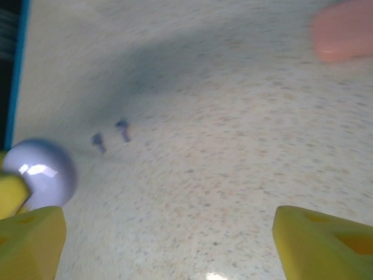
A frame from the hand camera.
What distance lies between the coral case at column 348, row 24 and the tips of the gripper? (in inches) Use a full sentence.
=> The coral case at column 348, row 24 sits 7.4 in from the gripper's fingertips.
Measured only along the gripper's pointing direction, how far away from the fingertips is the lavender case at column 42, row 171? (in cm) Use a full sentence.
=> Counting only the direction the gripper points, the lavender case at column 42, row 171 is ahead of the jaw tips by 5.9 cm.
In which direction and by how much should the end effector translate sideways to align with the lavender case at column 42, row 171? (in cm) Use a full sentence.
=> To line the gripper up with the lavender case at column 42, row 171, it needs to move 7.5 cm left.
